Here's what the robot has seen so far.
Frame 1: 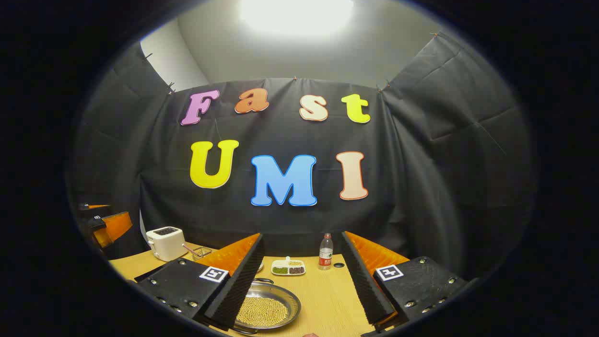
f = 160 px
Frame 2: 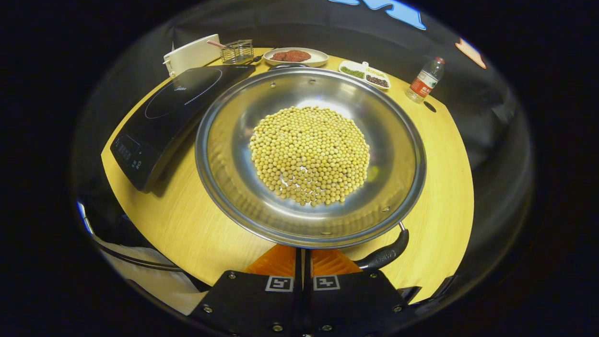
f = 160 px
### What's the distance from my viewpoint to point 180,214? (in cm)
around 15.6 centimetres

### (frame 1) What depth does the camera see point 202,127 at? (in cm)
around 85.9 centimetres

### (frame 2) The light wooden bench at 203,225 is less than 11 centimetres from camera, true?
no

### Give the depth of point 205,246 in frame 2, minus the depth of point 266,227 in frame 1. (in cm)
-61.5 centimetres

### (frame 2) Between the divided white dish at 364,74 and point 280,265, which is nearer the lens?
point 280,265

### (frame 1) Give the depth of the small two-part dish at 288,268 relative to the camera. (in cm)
around 58.0 centimetres

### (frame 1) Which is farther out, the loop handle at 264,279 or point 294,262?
point 294,262

